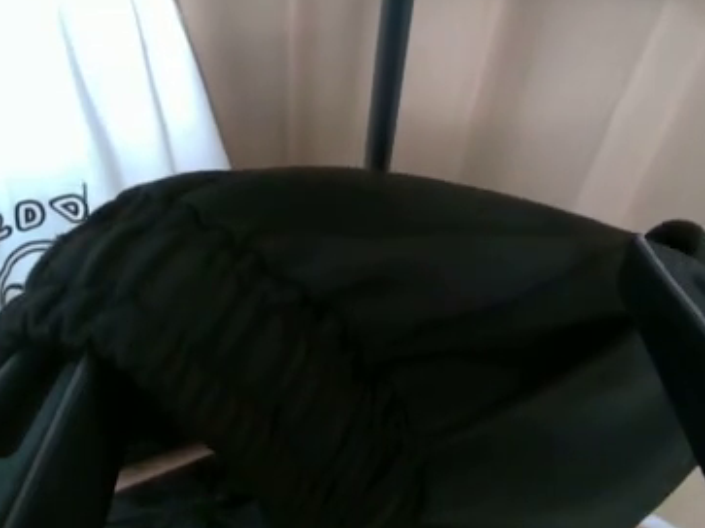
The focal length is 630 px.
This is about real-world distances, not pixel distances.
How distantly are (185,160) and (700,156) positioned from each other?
0.526 metres

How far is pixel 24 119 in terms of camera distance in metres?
0.533

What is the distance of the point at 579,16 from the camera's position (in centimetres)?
57.1

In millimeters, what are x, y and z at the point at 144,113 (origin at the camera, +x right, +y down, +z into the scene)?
(-201, -144, 613)

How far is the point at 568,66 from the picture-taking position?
0.607 metres

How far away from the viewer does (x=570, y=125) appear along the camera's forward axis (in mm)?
647

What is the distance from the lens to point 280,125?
759mm

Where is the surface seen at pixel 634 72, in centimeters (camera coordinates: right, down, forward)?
(25.9, -17.6, 59.2)

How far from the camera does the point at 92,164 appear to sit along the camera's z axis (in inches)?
23.39

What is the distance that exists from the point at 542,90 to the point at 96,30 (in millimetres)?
416

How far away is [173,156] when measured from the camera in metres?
0.665

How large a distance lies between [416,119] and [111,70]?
307 millimetres

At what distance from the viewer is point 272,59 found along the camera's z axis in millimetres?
691

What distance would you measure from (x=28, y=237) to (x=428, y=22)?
436mm

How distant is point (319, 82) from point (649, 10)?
1.071 feet

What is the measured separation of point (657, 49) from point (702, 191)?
0.568 ft

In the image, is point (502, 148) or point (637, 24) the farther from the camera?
point (502, 148)

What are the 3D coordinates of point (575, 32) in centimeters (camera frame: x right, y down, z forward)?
(20.2, -21.0, 58.2)

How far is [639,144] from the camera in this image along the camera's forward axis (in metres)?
0.645
